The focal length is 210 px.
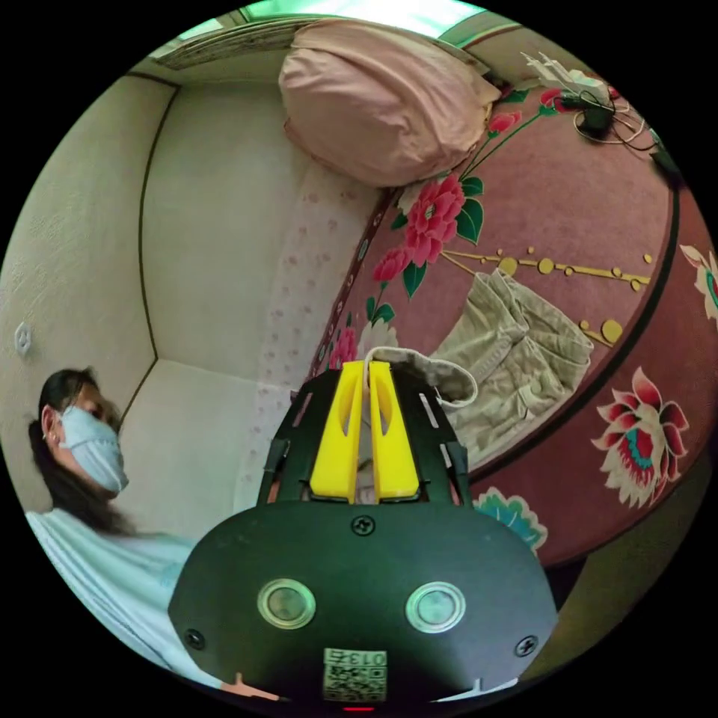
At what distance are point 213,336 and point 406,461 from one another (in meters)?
2.53

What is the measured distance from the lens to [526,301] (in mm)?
288

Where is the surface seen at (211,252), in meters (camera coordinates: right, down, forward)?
(-1.297, -0.976, 1.398)

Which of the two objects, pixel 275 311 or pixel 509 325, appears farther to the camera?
pixel 275 311

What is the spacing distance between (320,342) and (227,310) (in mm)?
1022

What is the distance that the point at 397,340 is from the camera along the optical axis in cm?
76.9

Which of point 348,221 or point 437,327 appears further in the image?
point 348,221

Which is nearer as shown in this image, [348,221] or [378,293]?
[378,293]

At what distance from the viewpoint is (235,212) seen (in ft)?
4.06

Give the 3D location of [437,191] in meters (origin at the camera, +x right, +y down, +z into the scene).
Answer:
(0.317, -0.723, 0.670)

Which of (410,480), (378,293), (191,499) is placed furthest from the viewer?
(191,499)

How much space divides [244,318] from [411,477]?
2258 mm

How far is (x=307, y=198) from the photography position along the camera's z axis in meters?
1.29

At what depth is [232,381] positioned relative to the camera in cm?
234.2

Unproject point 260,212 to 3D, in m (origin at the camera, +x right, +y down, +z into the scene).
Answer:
(-0.793, -1.200, 1.296)

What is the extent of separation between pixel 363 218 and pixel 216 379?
2.40m

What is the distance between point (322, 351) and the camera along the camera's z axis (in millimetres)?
2013

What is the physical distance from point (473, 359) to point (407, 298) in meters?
0.43

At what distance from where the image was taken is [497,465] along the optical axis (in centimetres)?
31.5

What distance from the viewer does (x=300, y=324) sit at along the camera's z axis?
2.05 m

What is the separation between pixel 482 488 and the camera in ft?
1.08

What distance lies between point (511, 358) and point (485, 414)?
111mm

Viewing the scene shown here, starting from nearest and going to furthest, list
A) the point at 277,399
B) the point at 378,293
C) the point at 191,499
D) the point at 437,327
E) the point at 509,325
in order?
the point at 509,325 < the point at 437,327 < the point at 378,293 < the point at 191,499 < the point at 277,399
